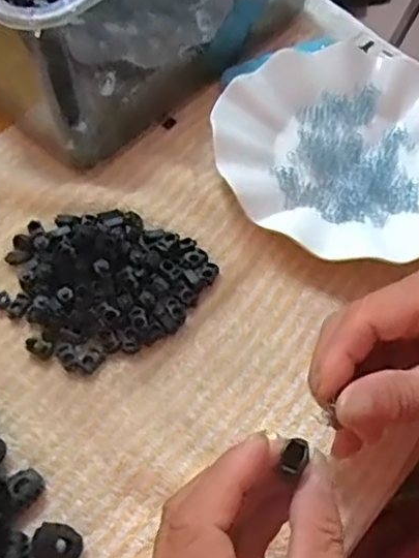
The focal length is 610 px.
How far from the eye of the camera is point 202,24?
1.370 ft

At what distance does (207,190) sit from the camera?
401mm

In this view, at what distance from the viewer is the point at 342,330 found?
275 millimetres

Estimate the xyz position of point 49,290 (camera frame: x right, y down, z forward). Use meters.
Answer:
(-0.090, 0.006, 0.354)

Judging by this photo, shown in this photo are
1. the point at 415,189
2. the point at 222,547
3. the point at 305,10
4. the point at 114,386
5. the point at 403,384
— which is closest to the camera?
the point at 222,547

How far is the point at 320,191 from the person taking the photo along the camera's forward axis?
398 millimetres

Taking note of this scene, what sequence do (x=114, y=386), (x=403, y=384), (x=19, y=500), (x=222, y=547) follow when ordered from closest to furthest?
(x=222, y=547), (x=403, y=384), (x=19, y=500), (x=114, y=386)

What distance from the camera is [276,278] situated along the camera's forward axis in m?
0.373

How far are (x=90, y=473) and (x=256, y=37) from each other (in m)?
0.332

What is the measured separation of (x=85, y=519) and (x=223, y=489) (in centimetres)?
11.7

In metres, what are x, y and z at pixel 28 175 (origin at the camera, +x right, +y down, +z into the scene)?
(-0.118, -0.068, 0.404)

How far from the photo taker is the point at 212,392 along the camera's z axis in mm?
345

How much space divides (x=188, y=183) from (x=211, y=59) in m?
0.107

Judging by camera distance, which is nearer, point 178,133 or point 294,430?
point 294,430

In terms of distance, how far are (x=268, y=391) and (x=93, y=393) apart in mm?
95

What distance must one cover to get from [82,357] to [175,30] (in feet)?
0.742

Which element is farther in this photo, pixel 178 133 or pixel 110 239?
pixel 178 133

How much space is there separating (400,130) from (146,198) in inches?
7.43

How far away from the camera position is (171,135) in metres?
0.431

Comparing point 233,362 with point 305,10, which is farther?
point 305,10

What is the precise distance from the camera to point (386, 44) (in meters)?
0.483

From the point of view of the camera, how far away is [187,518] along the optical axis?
0.216 m

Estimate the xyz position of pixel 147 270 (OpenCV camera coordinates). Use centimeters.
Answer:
(-3.6, -0.5, 36.5)
